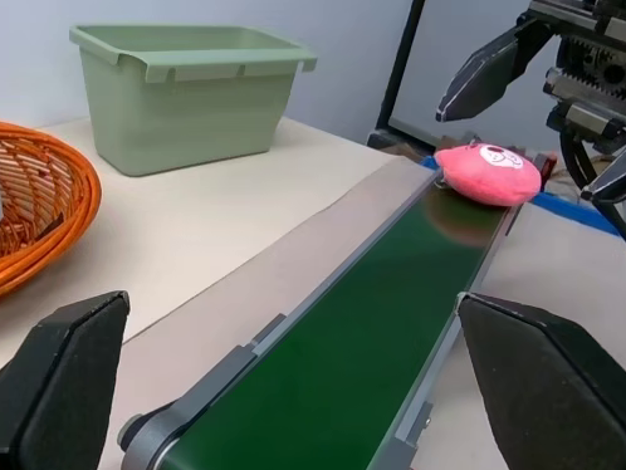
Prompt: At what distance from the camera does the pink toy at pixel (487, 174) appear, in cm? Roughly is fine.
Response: About 48 centimeters.

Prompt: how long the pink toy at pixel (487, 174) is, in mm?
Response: I'd guess 105 millimeters.

